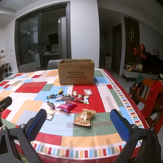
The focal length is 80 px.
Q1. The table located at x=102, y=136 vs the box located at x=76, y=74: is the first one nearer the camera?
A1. Yes

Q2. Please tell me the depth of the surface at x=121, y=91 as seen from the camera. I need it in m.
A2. Around 0.443 metres

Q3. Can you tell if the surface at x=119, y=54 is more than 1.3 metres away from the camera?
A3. Yes

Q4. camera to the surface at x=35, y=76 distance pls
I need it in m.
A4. Around 0.716 metres

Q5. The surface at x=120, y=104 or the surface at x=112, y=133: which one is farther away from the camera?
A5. The surface at x=120, y=104

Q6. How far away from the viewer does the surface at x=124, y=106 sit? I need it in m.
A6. Around 0.315 metres

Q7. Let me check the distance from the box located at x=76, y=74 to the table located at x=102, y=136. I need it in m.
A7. Around 0.384 metres

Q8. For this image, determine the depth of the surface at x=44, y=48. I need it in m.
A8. Around 3.545 metres

